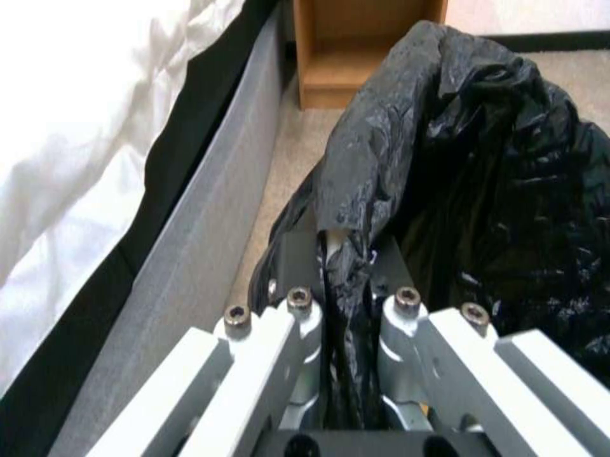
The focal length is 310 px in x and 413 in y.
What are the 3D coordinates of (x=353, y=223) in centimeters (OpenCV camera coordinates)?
(1.7, -0.1, 10.4)

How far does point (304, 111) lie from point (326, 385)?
940 mm

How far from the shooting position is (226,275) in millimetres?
580

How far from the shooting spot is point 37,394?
273mm

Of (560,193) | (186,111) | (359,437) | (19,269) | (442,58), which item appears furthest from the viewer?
(186,111)

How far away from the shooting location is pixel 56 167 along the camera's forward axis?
0.637 ft

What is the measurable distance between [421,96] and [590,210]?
0.106m

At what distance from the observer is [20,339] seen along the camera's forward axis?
0.637ft

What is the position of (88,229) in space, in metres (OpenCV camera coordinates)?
(-0.158, 0.001, 0.225)

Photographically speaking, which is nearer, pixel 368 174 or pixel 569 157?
pixel 368 174

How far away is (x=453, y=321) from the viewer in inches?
3.19

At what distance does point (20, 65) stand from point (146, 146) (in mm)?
134

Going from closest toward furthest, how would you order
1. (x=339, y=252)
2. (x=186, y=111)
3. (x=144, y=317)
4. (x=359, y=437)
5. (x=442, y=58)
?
(x=359, y=437) < (x=339, y=252) < (x=442, y=58) < (x=144, y=317) < (x=186, y=111)

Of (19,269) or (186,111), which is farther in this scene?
(186,111)

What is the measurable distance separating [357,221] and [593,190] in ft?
0.443

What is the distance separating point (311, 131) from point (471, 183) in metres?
0.788

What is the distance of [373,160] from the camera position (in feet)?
0.363

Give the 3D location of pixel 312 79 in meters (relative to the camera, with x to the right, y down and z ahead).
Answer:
(0.025, -0.345, 0.963)

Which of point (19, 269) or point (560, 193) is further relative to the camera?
point (19, 269)

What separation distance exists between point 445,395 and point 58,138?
234 millimetres

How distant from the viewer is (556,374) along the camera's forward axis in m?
0.069

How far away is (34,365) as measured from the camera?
0.268m

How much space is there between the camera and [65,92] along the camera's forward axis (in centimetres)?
19.6
